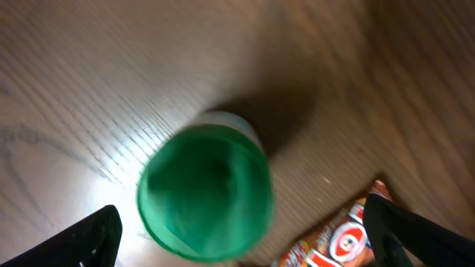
Operator: How far do the fingertips need to slide left or right to match up with the red-orange packet?
Robot: right 7.7 cm
Operator: Would a 4 cm advance of the TCP along its approach vector fall short of the red-orange packet? True or false?
Robot: true
Operator: Seen from my wrist camera, is the red-orange packet above or below my line, and how far?
Robot: down 8.6 cm
